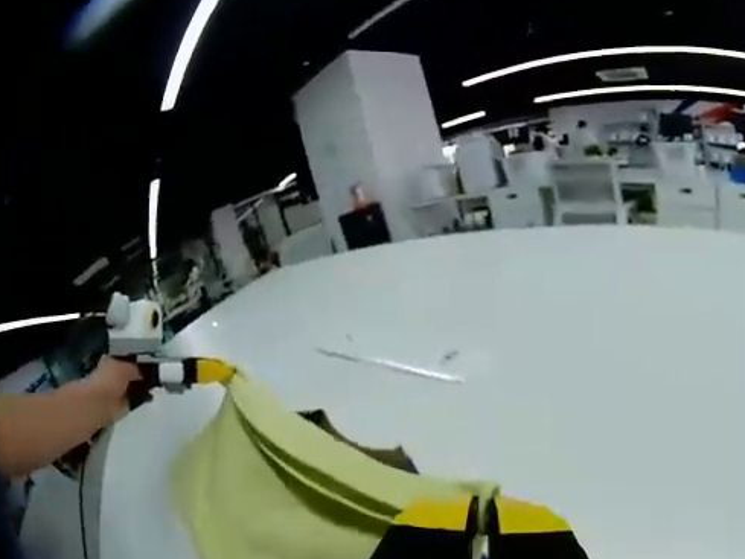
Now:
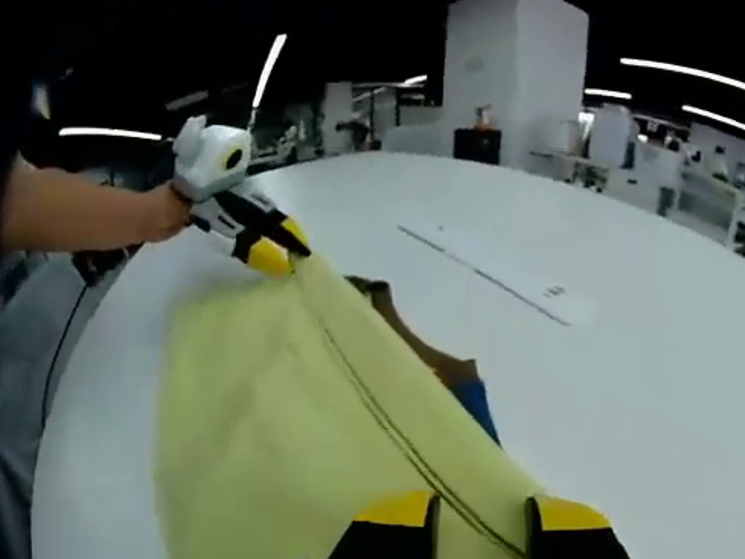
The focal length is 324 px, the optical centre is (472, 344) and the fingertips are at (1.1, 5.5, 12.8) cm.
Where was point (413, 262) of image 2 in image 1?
[339, 379]
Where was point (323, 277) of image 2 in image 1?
[274, 412]
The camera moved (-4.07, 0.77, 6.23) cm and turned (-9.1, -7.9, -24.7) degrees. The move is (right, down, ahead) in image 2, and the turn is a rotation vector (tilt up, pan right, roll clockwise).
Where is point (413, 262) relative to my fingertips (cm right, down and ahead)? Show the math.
In image 1: (339, 379)
Lens distortion: too large to triangulate
Estimated depth ~ 31.5 cm
Right of the camera ~ -5.9 cm
Down from the camera ~ -8.3 cm
Offset = (right, down, depth) - fingertips = (-5.9, -8.3, 31.5) - (1.1, 5.5, 12.8) = (-7.0, -13.8, 18.7) cm
If I closed now, would that point be between the fingertips? no
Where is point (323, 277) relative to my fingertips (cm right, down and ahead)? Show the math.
In image 1: (274, 412)
Lens distortion: too large to triangulate
Estimated depth ~ 25.3 cm
Right of the camera ~ -12.7 cm
Down from the camera ~ -5.8 cm
Offset = (right, down, depth) - fingertips = (-12.7, -5.8, 25.3) - (1.1, 5.5, 12.8) = (-13.8, -11.3, 12.5) cm
If I closed now, would that point be between the fingertips? no
